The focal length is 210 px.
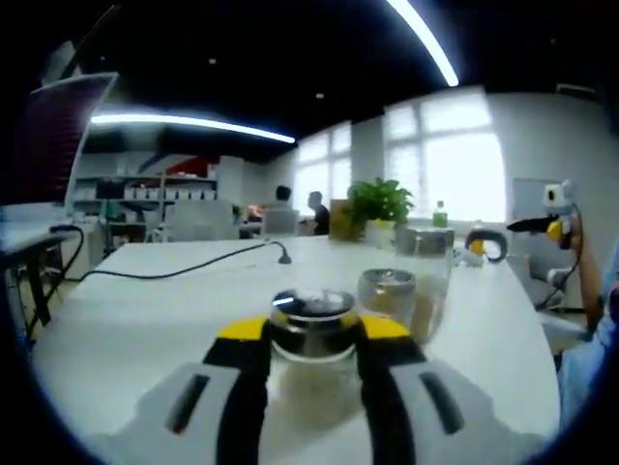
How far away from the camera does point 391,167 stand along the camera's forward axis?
8.840 feet

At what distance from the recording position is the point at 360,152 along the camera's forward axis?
10.185 ft

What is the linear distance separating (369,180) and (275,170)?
3.138m

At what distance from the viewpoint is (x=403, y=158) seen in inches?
99.74

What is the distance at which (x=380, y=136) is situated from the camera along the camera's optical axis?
279.1 cm

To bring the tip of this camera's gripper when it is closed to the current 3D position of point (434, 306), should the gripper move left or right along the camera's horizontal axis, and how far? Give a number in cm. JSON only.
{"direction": "right", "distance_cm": 12.9}

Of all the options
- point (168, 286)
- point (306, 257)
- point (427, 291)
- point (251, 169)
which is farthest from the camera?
point (251, 169)

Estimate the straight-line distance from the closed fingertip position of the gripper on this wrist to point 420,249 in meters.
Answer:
0.117

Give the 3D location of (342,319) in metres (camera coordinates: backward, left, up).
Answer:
(-0.083, -0.012, -0.039)

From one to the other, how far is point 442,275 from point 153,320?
34.3 centimetres

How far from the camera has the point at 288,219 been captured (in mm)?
2349

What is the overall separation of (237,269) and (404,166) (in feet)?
8.864

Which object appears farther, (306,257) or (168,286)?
(306,257)

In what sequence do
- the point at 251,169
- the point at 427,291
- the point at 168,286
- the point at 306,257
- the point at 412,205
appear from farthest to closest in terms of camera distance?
the point at 251,169, the point at 412,205, the point at 306,257, the point at 168,286, the point at 427,291

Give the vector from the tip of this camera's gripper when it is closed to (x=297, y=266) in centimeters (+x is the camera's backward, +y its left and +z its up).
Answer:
(-41.2, 4.6, -4.9)

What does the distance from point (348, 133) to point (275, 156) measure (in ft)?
8.766

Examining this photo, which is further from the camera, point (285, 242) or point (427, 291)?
point (285, 242)

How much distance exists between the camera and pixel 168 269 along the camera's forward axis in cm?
38.9

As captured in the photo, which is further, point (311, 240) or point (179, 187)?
point (179, 187)

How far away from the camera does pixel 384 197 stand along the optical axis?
1.006 metres

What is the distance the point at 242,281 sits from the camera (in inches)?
14.97

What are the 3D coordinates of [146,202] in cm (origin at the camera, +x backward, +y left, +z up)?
(-349.5, 398.6, 63.6)

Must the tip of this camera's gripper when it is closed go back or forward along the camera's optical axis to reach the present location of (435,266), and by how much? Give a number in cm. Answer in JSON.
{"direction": "forward", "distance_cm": 4.5}

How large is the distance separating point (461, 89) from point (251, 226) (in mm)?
3739

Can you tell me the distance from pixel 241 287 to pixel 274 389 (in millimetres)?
256

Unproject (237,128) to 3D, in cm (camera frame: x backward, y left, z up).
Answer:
(-321.9, 145.1, 188.7)

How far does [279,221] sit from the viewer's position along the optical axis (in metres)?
2.323
